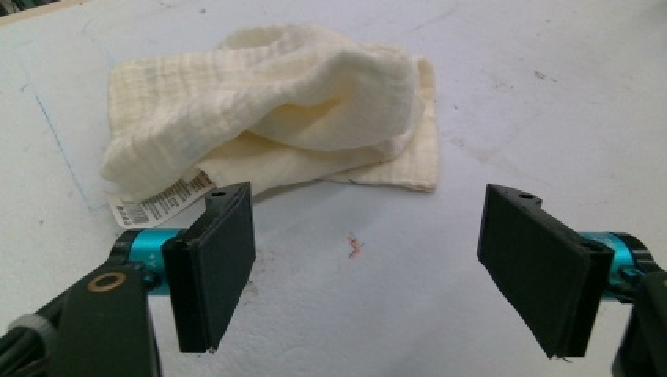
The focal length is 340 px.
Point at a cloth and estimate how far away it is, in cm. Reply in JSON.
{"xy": [294, 106], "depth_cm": 14.8}
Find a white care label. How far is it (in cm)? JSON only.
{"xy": [145, 214], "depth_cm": 17.3}
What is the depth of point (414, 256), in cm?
15.6
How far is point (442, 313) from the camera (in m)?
0.14
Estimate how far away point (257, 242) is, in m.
0.16
